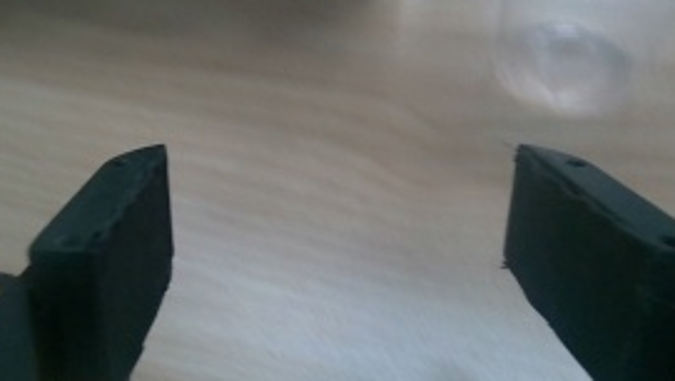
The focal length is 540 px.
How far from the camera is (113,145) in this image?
0.194m

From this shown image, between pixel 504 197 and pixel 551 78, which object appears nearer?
pixel 504 197

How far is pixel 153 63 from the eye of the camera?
21.8 centimetres

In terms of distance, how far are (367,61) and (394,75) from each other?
0.014 metres

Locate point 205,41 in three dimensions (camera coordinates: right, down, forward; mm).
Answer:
(-57, -64, 224)

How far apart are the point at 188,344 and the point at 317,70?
0.370 ft

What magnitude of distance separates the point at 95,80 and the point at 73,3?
0.062m

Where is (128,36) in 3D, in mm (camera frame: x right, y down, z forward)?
(-93, -69, 229)

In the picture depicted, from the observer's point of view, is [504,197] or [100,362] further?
[504,197]

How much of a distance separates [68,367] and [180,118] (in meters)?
0.143

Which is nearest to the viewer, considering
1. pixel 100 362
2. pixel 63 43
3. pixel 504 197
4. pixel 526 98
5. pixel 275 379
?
pixel 100 362

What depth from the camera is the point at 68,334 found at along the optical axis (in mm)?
67

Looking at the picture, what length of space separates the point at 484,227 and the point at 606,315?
89mm

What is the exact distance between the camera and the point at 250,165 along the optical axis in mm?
186

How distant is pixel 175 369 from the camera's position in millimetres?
148

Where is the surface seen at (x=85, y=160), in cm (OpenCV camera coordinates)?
(-9.2, -1.1, 19.0)

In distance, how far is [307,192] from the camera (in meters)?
0.178

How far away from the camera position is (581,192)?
0.086 meters

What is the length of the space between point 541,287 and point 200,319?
0.097 m

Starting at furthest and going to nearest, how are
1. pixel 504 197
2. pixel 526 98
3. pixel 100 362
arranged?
pixel 526 98, pixel 504 197, pixel 100 362

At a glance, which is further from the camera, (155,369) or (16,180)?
(16,180)

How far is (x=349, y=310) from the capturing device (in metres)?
0.156

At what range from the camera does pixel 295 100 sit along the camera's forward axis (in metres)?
0.202
